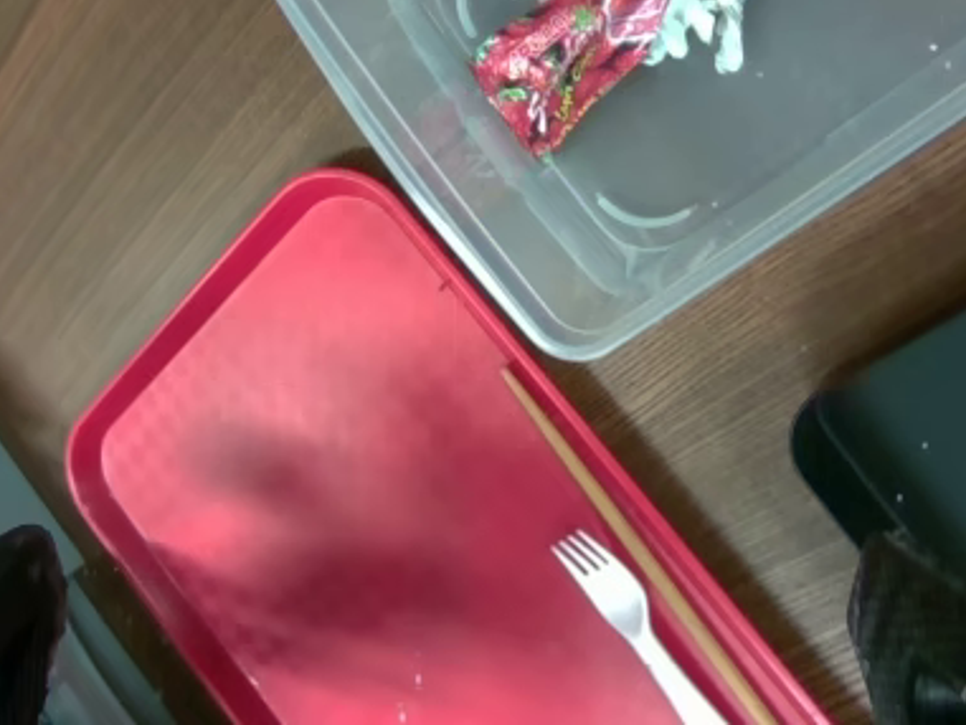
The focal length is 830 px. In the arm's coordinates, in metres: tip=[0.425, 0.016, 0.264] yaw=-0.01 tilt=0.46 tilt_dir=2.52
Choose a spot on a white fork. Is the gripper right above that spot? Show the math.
White fork: at (607, 581)
Where the gripper would land: (675, 290)
Error right in the image: about -0.035 m
Error up in the image: about -0.157 m
Image right, in the arm's axes = (cos(yaw), sin(yaw)) = (cos(-0.01), sin(-0.01)) = (1.000, -0.010)
Image up, in the arm's axes = (-sin(yaw), cos(yaw)) = (0.010, 1.000)
Move = error right * image right + error up * image up = -0.035 * (1.000, -0.010) + (-0.157) * (0.010, 1.000) = (-0.037, -0.157) m
Goal = tip + move = (0.425, 0.016) + (-0.037, -0.157) = (0.388, -0.141) m
Distance to move = sqrt((-0.037)^2 + (-0.157)^2) = 0.161 m
Lined up (within 0.02 m)? 0.161 >= 0.02, so no
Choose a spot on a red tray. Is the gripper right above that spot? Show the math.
Red tray: at (330, 498)
Where the gripper would land: (675, 290)
Error right in the image: about -0.187 m
Error up in the image: about -0.147 m
Image right, in the arm's axes = (cos(yaw), sin(yaw)) = (cos(-0.01), sin(-0.01)) = (1.000, -0.010)
Image up, in the arm's axes = (-sin(yaw), cos(yaw)) = (0.010, 1.000)
Move = error right * image right + error up * image up = -0.187 * (1.000, -0.010) + (-0.147) * (0.010, 1.000) = (-0.188, -0.145) m
Goal = tip + move = (0.425, 0.016) + (-0.188, -0.145) = (0.237, -0.129) m
Distance to move = sqrt((-0.188)^2 + (-0.145)^2) = 0.237 m
Lined up (within 0.02 m)? 0.237 >= 0.02, so no
